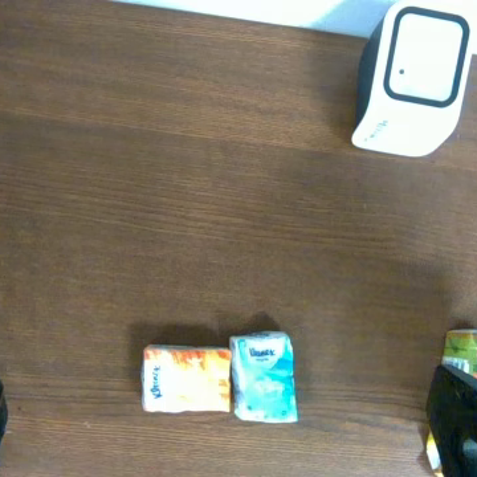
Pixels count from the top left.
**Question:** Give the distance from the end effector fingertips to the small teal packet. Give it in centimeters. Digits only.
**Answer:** 29

